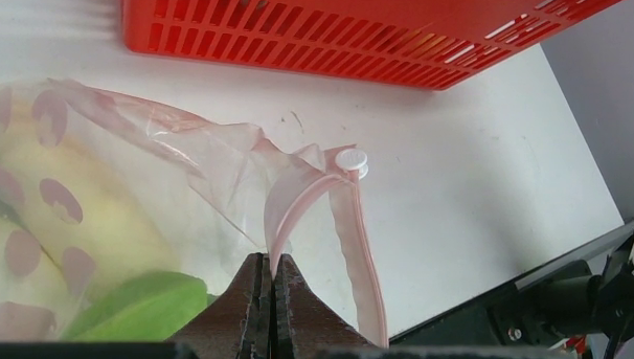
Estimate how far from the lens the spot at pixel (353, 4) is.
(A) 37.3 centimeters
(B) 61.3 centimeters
A
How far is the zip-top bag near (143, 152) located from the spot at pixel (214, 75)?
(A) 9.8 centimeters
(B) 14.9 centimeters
B
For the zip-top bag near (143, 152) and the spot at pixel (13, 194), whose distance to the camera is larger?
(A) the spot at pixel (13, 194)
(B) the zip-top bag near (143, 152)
B
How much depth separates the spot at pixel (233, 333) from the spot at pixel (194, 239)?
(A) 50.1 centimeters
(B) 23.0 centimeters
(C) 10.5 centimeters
B
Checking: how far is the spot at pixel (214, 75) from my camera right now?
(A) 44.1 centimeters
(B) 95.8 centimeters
A
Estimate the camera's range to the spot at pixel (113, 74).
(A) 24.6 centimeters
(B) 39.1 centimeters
B
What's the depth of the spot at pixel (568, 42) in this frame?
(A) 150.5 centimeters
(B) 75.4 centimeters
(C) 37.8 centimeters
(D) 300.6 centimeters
B
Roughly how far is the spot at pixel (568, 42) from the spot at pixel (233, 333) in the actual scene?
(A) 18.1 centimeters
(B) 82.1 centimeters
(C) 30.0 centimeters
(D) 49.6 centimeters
B
